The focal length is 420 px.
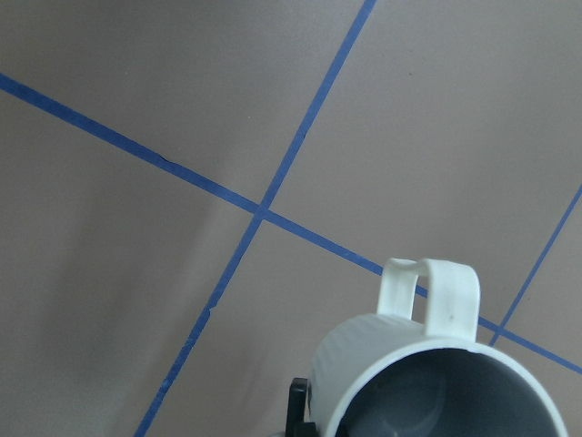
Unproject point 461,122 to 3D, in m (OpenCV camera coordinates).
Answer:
(0.183, -0.106, 0.455)

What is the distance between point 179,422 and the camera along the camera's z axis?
0.415 meters

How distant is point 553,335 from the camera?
628 millimetres

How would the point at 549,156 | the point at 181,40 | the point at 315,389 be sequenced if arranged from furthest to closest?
the point at 549,156 → the point at 181,40 → the point at 315,389

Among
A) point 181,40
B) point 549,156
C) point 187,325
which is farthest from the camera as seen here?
point 549,156

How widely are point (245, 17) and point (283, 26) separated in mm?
33

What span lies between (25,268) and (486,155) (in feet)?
1.537

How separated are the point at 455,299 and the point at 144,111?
0.873 feet

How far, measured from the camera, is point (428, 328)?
0.174 metres

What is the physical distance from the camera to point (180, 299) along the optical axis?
0.381 metres

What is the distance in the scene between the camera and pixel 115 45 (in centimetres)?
31.0

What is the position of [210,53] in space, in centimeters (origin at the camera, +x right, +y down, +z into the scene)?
(-6.4, -13.4, 33.7)

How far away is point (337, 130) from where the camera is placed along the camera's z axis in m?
0.399

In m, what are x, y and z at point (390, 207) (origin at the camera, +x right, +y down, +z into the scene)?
(0.105, -0.015, 0.447)

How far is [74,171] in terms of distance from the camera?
0.321 metres

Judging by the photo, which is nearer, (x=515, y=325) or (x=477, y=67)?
(x=477, y=67)

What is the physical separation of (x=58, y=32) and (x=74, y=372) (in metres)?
0.271

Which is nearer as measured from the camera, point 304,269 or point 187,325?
point 187,325

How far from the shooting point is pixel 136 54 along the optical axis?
31.7 cm

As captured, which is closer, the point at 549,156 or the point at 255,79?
the point at 255,79

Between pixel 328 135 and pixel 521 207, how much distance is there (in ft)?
0.952

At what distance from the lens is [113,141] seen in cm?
32.6

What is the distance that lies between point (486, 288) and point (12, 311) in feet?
1.688
